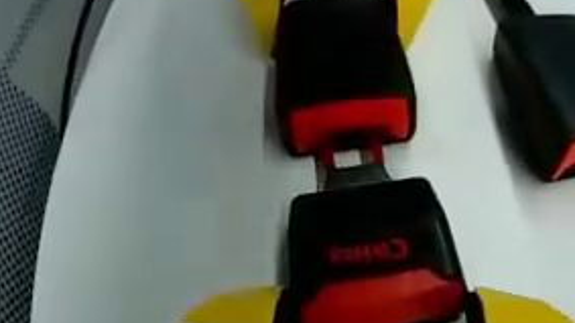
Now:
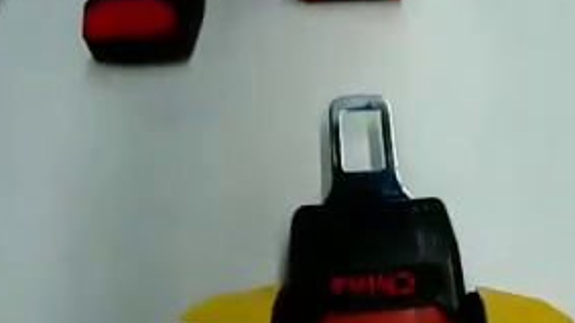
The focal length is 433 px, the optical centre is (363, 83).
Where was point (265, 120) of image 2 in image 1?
out of view
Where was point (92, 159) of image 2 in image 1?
out of view
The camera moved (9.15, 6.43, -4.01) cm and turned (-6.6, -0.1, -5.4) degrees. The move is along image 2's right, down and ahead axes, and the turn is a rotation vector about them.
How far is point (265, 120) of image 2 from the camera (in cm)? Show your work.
Same point in image 1: out of view, so can't triangulate
Depth by eye ≈ 16.2 cm
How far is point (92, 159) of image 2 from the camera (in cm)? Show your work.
Same point in image 1: out of view, so can't triangulate
Depth by eye ≈ 14.8 cm
